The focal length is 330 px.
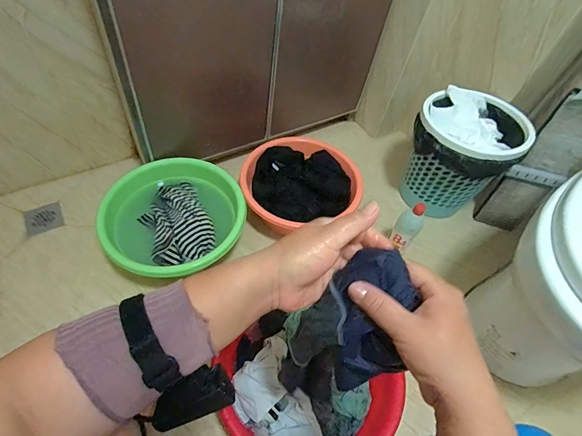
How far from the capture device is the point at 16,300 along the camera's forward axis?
788 mm

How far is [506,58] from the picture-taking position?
2.996 ft

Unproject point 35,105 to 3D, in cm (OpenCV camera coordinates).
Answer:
(-72.0, -31.9, 87.7)

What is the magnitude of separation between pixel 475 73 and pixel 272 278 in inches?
39.17

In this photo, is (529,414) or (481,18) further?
(481,18)

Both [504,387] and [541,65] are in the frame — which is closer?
[504,387]

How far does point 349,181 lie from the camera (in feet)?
3.313

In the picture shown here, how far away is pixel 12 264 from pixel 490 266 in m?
1.268

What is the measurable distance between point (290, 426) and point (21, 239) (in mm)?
842

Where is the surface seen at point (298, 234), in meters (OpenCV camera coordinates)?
(0.005, 0.015, 0.296)

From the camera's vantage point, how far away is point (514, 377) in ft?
2.542

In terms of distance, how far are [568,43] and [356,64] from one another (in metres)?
0.506

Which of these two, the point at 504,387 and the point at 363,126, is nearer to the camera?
the point at 504,387

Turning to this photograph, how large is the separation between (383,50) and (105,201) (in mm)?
924

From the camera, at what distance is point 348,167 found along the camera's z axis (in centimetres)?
101.1

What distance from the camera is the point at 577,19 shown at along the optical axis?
31.11 inches

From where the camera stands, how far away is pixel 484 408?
244mm

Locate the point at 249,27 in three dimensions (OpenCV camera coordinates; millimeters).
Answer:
(-109, -485, 840)

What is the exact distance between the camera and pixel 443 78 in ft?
3.521

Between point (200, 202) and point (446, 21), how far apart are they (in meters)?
0.850

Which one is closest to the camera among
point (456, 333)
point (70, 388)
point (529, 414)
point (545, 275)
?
point (70, 388)

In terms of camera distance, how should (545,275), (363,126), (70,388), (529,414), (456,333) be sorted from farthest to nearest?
1. (363,126)
2. (529,414)
3. (545,275)
4. (456,333)
5. (70,388)

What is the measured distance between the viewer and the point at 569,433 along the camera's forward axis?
2.453ft
